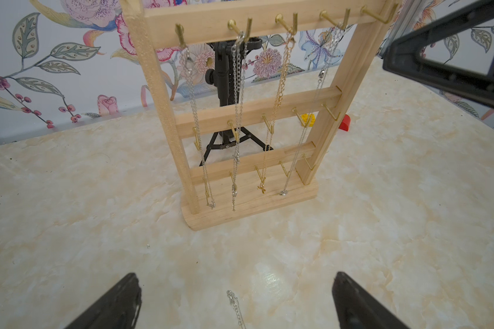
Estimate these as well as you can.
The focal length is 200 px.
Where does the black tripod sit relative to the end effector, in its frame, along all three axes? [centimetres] 2.6 cm left, 7.3 cm up, 26.1 cm forward.
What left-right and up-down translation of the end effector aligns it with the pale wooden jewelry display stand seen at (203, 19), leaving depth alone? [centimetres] 2.5 cm left, 11.6 cm up.
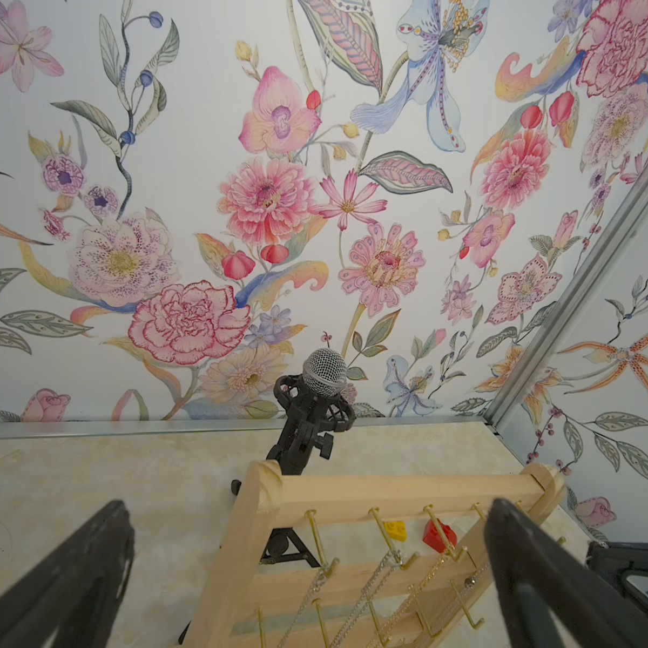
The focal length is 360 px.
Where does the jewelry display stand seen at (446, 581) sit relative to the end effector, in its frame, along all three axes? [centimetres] 10.7 cm right, 21.5 cm down, 10.3 cm forward.
